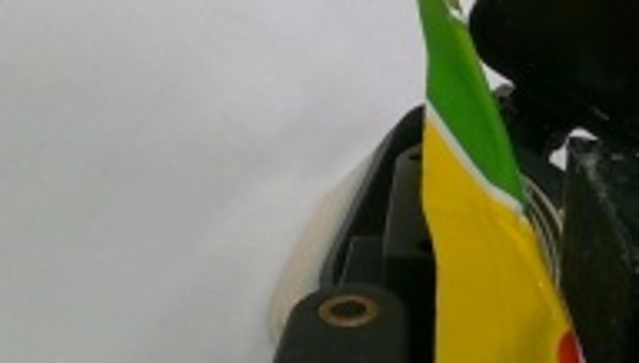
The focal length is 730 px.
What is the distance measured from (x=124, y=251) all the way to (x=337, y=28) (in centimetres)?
12.1

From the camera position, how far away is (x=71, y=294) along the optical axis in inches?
9.61

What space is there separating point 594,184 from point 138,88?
0.207m

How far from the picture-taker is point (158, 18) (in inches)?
11.02

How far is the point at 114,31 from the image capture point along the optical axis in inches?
10.78

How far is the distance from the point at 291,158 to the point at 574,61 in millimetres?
120

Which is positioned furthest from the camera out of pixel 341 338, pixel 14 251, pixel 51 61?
pixel 51 61

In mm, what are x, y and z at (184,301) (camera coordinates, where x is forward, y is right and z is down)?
(252, -44, 40)

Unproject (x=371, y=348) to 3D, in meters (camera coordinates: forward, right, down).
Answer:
(0.070, 0.005, 0.016)

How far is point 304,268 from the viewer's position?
26.7cm

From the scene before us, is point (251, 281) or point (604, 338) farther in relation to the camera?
point (251, 281)

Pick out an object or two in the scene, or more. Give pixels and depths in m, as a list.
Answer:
- bag (487, 358): 0.077 m

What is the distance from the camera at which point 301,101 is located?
0.286 meters

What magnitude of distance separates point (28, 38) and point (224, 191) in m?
0.083

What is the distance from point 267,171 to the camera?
0.899 feet

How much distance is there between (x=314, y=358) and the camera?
0.070 metres

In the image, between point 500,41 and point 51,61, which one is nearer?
point 500,41

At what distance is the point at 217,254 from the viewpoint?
0.260m
